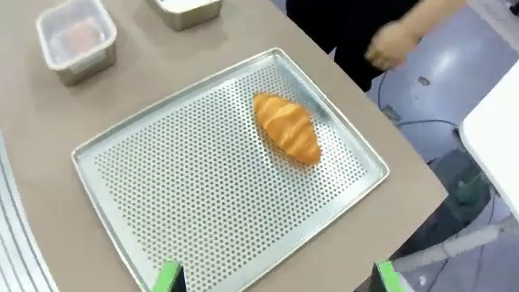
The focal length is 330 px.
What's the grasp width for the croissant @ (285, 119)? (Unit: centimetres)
6.6 cm.
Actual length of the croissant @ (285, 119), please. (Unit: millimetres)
138 mm.
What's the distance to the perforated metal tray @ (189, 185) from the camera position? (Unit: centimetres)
46.0 cm.
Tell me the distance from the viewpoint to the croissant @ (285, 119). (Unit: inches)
18.7 in.
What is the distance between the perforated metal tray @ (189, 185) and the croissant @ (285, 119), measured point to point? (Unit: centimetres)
16.7 cm.
